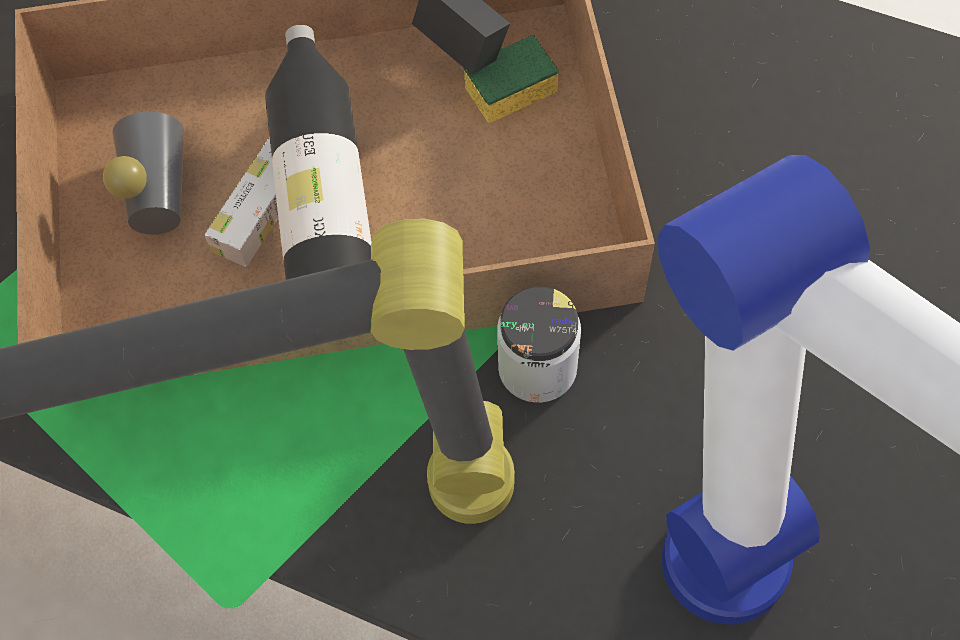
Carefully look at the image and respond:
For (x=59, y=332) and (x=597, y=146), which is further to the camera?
(x=597, y=146)

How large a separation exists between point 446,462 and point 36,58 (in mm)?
668

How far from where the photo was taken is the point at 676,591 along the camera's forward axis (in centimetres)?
117.4

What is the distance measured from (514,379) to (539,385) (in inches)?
1.00

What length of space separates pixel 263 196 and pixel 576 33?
39.7cm

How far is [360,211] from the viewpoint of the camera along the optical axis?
127.1 centimetres

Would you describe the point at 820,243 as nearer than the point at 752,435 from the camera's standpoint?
Yes

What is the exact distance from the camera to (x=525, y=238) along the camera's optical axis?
53.68 inches

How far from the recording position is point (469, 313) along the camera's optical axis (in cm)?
128.7

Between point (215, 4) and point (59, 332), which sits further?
point (215, 4)

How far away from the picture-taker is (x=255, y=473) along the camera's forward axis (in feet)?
4.12

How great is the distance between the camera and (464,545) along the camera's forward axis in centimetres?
122.0

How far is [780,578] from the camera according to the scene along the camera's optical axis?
1.16 metres

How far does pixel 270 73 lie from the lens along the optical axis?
1468mm

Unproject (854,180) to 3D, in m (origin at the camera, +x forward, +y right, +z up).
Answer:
(1.389, 0.403, 0.150)

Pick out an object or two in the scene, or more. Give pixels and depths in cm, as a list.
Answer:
- cup (160,167): 133.8 cm
- bottle (315,162): 126.8 cm

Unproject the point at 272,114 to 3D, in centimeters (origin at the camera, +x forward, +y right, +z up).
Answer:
(131.4, -21.1, 20.9)

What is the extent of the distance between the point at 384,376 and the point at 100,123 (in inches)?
17.80
